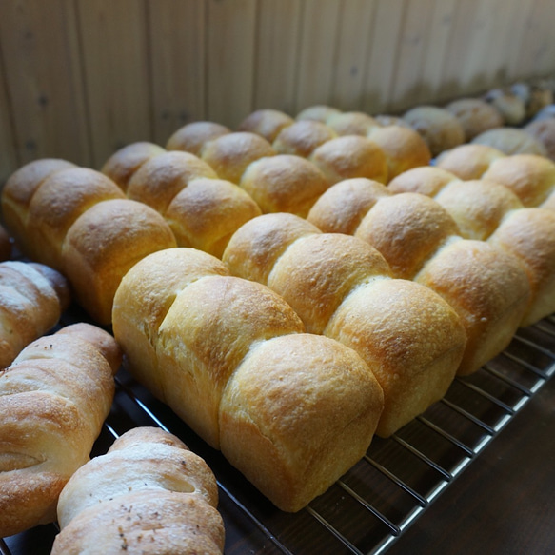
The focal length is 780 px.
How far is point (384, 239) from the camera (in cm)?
53.2
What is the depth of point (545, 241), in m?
0.55
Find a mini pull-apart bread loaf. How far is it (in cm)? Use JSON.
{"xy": [247, 373], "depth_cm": 41.4}
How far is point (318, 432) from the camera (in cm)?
39.2
